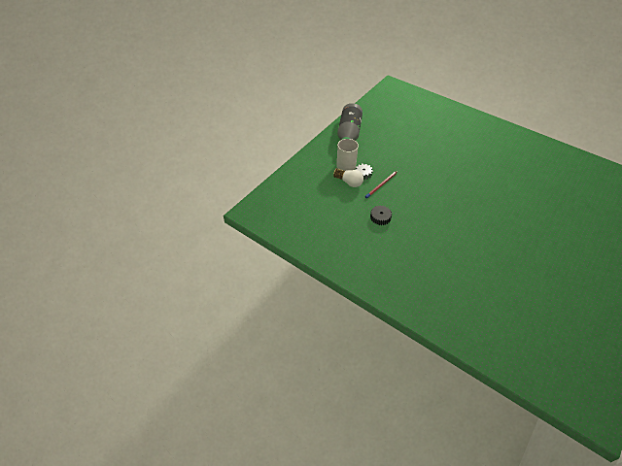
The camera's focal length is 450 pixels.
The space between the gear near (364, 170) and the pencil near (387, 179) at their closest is 34 millimetres.
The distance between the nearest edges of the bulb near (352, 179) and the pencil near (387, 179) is 30 millimetres.
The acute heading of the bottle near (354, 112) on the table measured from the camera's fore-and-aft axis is 9 deg.
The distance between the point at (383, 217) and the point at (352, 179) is 135 millimetres.
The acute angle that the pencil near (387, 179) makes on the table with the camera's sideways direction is 47 deg.
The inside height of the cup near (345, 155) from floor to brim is 68 millimetres.
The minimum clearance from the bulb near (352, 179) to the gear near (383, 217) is 80 millimetres.
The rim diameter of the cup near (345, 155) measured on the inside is 50 millimetres.
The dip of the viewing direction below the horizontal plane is 50 deg.
